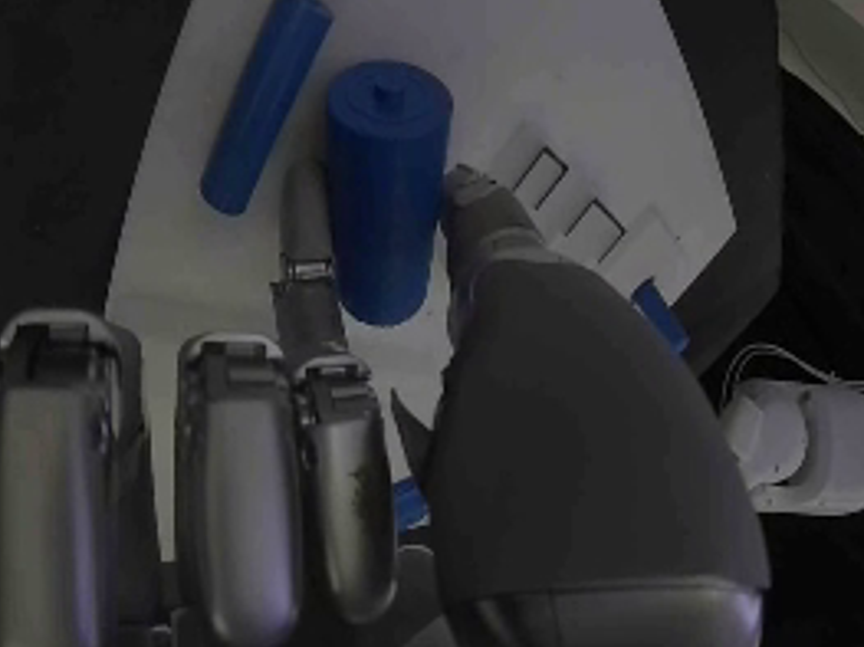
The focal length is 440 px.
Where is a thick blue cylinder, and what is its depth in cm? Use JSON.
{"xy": [382, 185], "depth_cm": 10.9}
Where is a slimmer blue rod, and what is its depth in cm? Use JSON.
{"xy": [261, 100], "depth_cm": 10.1}
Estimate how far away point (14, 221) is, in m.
0.101
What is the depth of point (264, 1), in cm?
9.8
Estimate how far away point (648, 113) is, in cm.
17.9
